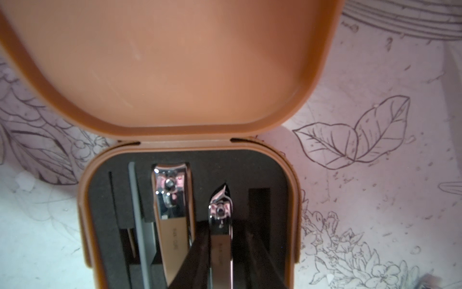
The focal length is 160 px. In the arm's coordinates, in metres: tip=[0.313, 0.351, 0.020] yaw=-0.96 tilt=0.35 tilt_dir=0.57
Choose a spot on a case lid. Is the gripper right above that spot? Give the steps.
Case lid: at (175, 62)
Going straight down, the gripper lands at: (228, 233)
Offset right in the picture ~ -0.021 m
Offset up in the picture ~ 0.081 m
Picture right, in the arm's axes = (cos(yaw), sin(yaw)) = (cos(-0.96), sin(-0.96)) = (0.574, -0.819)
Picture up, in the arm's axes = (-sin(yaw), cos(yaw)) = (0.819, 0.574)
Move = offset right * picture right + offset up * picture up = -0.021 * (0.574, -0.819) + 0.081 * (0.819, 0.574) = (0.054, 0.064) m
New position = tip + move = (0.313, 0.351) + (0.054, 0.064) = (0.367, 0.415) m
Length of the move = sqrt(0.054**2 + 0.064**2) = 0.084 m
Lined up (within 0.02 m)? 0.084 >= 0.02, so no
